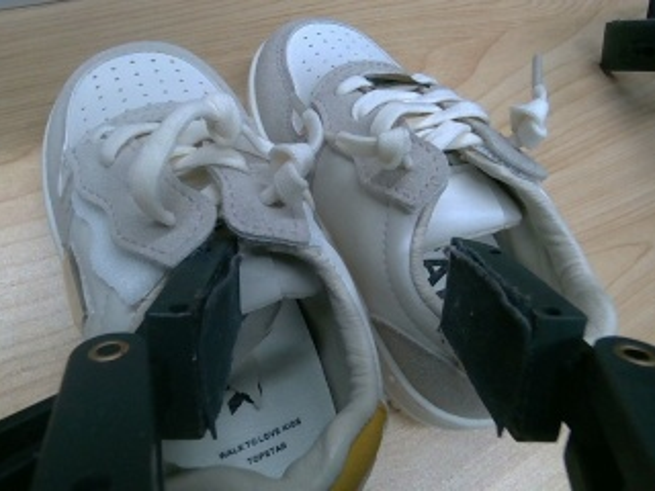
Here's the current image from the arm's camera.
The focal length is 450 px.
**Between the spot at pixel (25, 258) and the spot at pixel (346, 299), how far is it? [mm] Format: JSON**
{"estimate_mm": 120}

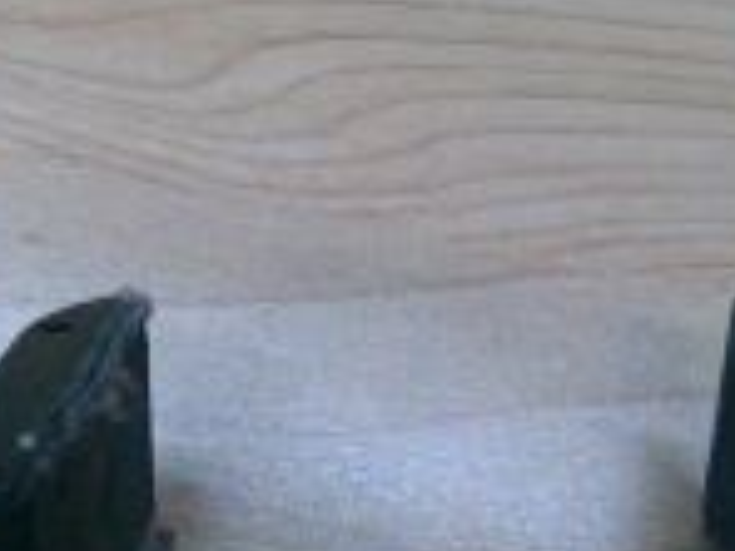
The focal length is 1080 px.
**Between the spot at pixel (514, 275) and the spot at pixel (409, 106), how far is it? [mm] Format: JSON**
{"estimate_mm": 27}

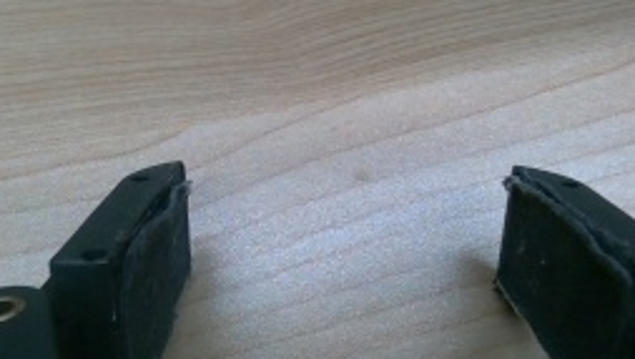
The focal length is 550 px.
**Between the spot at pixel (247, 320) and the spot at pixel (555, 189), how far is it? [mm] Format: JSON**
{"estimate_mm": 59}

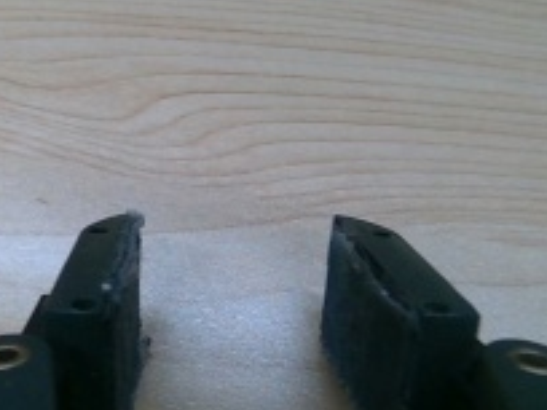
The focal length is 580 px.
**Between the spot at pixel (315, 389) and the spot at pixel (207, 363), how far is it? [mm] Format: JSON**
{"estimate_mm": 20}

